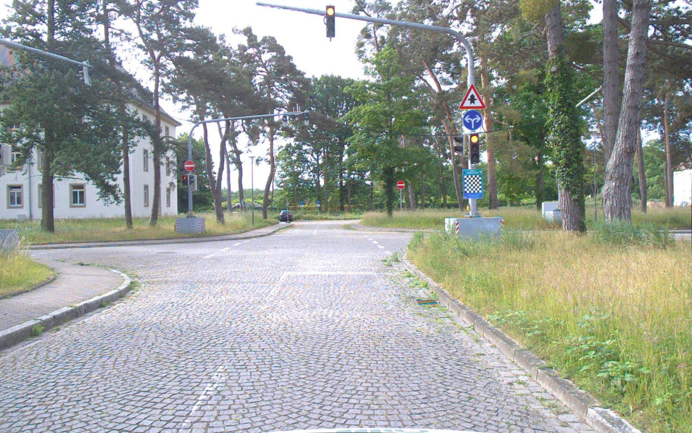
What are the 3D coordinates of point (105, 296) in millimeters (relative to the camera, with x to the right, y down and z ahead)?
(-4482, 1445, 10598)

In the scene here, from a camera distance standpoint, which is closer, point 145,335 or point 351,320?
point 145,335

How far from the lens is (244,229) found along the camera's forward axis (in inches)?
1595

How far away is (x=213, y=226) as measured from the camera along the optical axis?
3989 centimetres

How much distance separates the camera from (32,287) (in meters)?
11.2

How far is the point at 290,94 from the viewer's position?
62.3 meters

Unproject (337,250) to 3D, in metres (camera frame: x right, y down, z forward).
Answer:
(-0.52, 1.28, 21.11)

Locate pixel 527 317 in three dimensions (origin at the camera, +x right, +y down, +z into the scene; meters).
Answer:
(2.16, 1.22, 7.16)

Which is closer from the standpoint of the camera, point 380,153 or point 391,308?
point 391,308

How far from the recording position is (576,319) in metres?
6.21

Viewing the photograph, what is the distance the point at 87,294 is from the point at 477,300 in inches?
278

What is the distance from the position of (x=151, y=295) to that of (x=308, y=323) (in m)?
5.01

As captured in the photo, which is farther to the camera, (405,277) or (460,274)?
(405,277)

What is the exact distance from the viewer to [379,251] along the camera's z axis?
20416mm

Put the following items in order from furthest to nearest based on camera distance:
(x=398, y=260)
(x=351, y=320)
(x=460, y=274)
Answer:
(x=398, y=260), (x=460, y=274), (x=351, y=320)

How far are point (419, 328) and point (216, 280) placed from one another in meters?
6.78

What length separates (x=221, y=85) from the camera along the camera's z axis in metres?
38.8

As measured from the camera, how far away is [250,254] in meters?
20.3

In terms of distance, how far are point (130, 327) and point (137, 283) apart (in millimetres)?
5614

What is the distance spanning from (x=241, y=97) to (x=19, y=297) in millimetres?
29598

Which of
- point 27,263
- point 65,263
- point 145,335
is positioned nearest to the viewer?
point 145,335

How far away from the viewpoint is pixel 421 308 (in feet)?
30.2

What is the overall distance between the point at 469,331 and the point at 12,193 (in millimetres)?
59797
